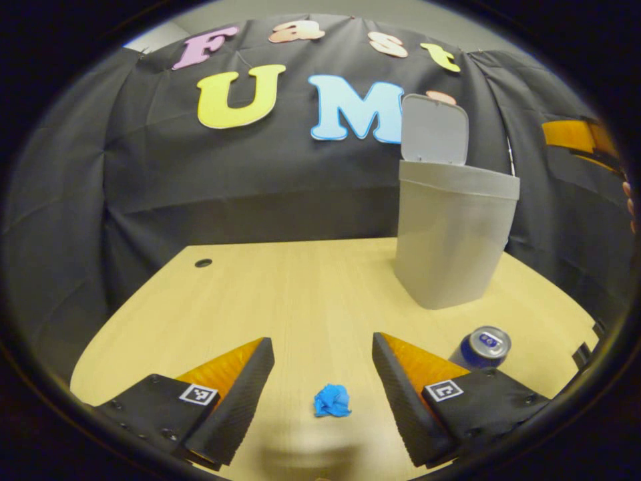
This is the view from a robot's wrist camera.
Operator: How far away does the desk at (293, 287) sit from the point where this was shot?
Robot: about 19.2 inches
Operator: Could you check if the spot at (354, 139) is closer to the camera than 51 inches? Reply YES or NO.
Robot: YES
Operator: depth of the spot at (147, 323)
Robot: about 12.4 inches
